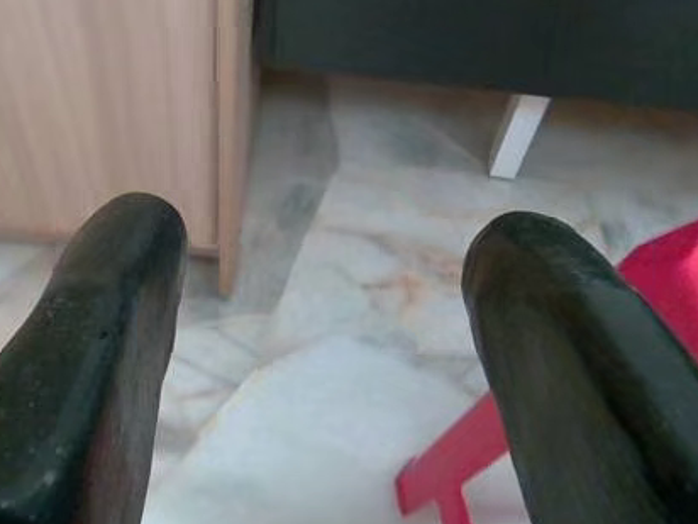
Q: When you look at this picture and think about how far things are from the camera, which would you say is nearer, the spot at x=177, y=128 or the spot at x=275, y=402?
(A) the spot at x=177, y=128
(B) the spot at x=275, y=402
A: (A) the spot at x=177, y=128
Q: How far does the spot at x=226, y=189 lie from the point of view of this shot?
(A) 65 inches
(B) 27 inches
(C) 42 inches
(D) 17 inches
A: (B) 27 inches
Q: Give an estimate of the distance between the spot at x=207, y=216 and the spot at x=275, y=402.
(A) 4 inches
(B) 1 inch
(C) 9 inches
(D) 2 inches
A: (C) 9 inches
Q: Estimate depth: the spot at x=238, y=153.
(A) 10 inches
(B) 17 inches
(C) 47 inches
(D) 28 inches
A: (D) 28 inches
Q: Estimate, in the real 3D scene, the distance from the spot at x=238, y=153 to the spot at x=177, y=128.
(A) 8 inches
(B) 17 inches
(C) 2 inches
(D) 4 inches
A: (D) 4 inches
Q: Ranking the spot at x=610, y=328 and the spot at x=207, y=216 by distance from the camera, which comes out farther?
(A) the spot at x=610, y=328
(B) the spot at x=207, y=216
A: (B) the spot at x=207, y=216
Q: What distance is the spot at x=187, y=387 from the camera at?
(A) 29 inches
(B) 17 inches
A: (A) 29 inches
